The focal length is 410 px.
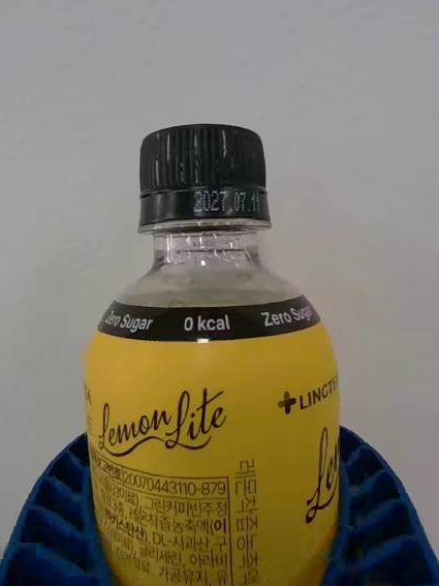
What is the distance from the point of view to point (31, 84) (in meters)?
0.18

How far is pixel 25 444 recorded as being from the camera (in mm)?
205

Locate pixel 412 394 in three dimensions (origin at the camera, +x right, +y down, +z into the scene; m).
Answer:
(0.092, 0.048, 0.191)

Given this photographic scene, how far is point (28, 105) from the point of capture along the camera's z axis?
0.18m

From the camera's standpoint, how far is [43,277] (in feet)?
0.63

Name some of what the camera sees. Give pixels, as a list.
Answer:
- black cap (202, 175)

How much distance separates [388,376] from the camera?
19.1cm

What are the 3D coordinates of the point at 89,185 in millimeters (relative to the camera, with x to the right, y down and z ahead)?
(-60, -50, 187)

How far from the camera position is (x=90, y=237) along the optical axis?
0.622ft

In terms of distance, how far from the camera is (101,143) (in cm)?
18.4

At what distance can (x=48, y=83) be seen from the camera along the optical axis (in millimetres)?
182
